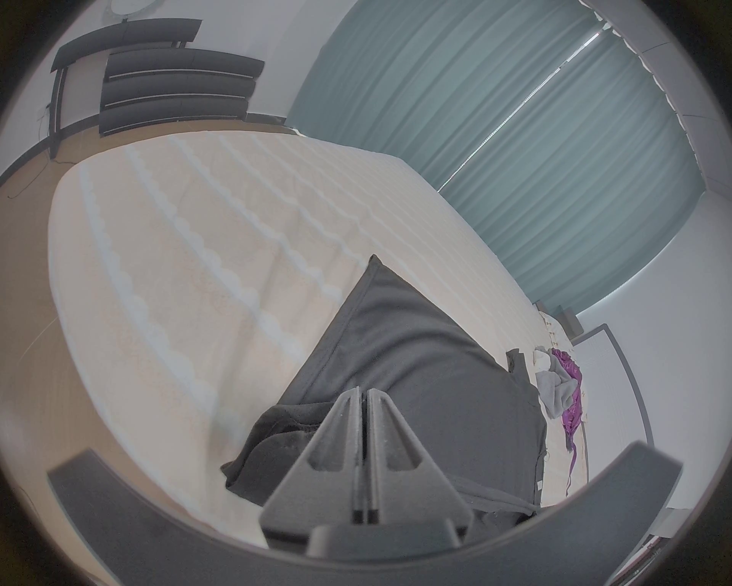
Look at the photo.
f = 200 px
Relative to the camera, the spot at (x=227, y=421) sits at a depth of 4.0 in.
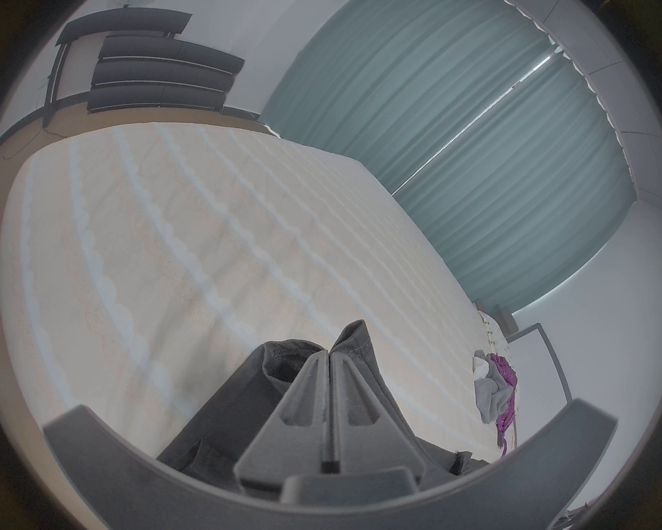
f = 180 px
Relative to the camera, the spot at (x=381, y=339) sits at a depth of 10.3 in.
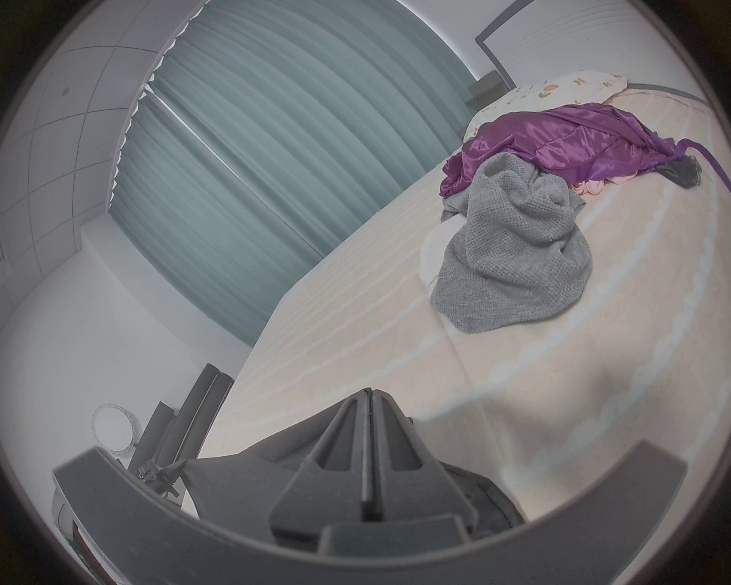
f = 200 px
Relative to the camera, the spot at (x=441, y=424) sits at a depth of 5.7 in.
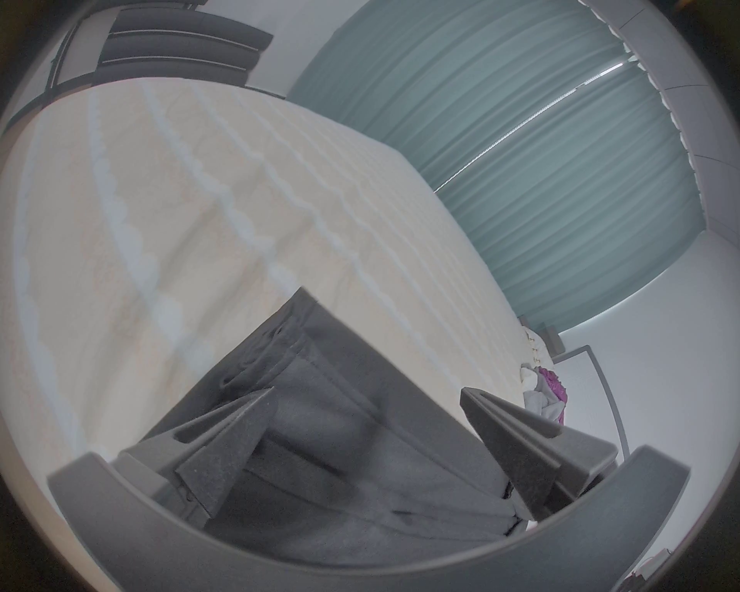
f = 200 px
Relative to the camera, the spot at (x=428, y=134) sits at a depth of 46.3 in.
